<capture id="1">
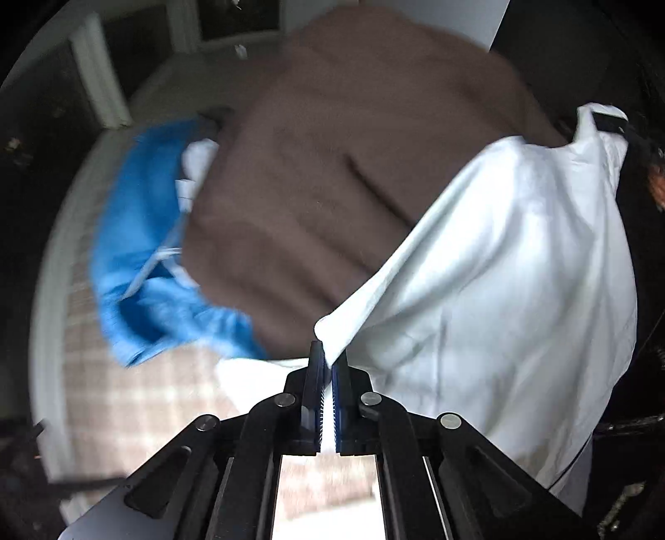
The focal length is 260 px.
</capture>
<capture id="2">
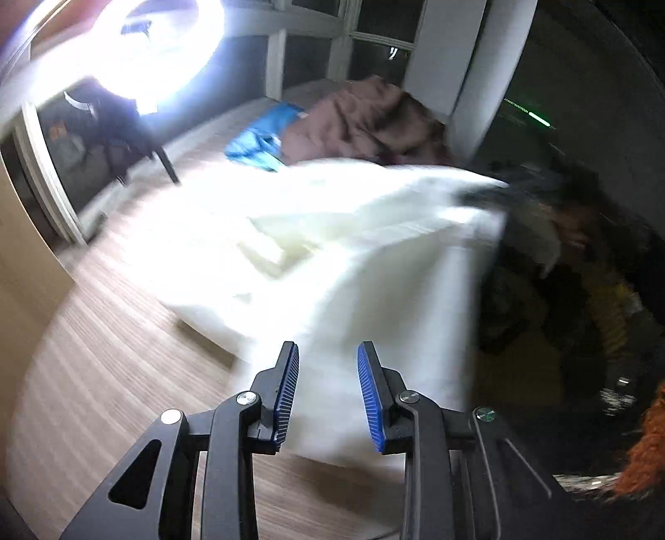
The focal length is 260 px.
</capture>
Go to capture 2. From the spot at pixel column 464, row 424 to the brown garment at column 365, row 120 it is 0.51 m.
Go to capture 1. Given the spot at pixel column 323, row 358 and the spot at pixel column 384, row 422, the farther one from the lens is the spot at pixel column 323, row 358.
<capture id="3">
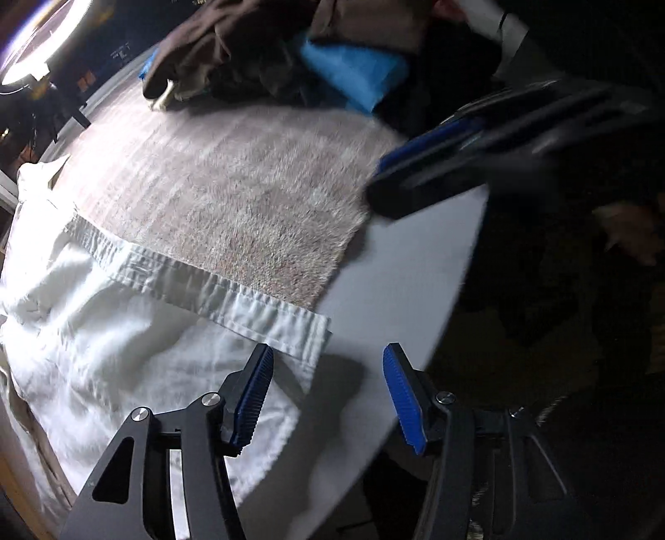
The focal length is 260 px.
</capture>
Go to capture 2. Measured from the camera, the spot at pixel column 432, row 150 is 0.44 m away.
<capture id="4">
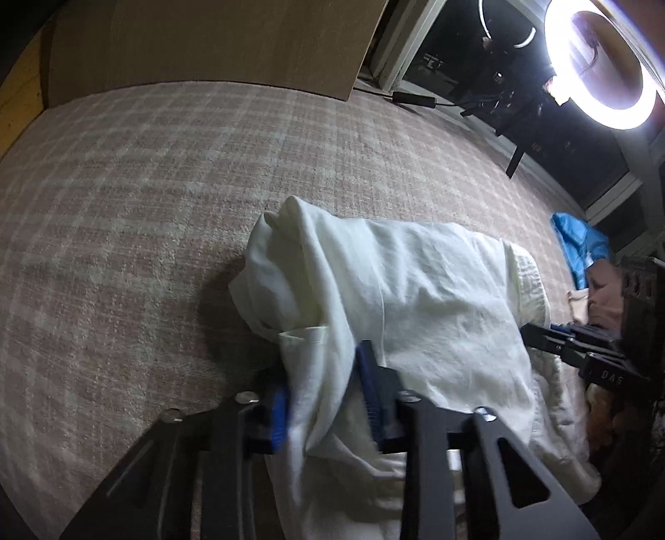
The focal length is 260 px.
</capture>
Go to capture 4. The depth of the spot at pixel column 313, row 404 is 0.09 m.
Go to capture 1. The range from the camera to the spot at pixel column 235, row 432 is 0.07 m.
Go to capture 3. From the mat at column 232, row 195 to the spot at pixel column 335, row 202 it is 0.07 m.
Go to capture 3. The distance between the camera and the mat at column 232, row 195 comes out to 0.16 m.
